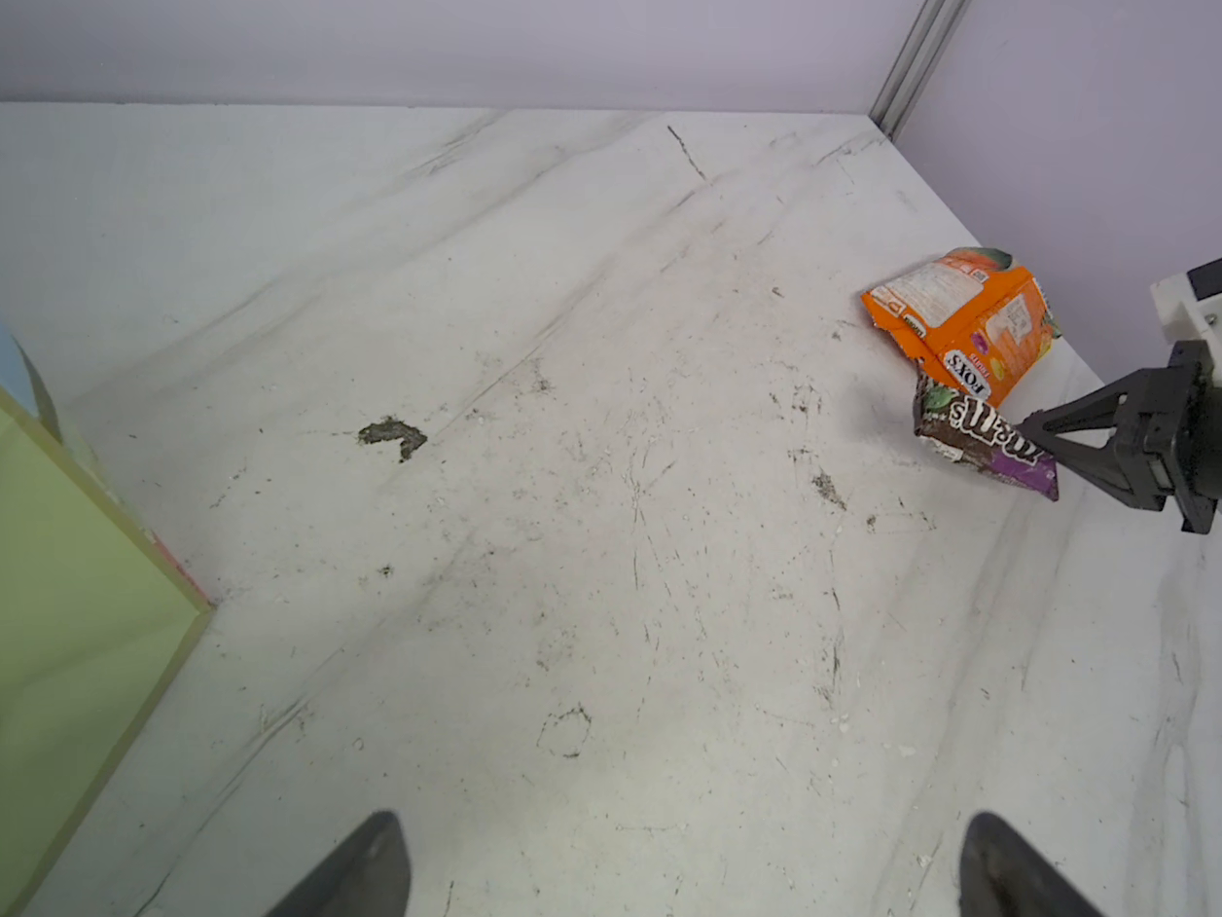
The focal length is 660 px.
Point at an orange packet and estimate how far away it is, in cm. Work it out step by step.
Position in the image: (964, 314)
Edge pixels: (918, 267), (1026, 369)
Span in the image = sqrt((1026 - 918)**2 + (369 - 267)**2) = 149 px
Real span ~ 11.5 cm
Depth = focal length * real span / span in the image = 660 * 11.5 / 149 = 50.9 cm
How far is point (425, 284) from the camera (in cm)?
40.6
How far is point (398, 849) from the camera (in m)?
0.092
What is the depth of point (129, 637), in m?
0.235
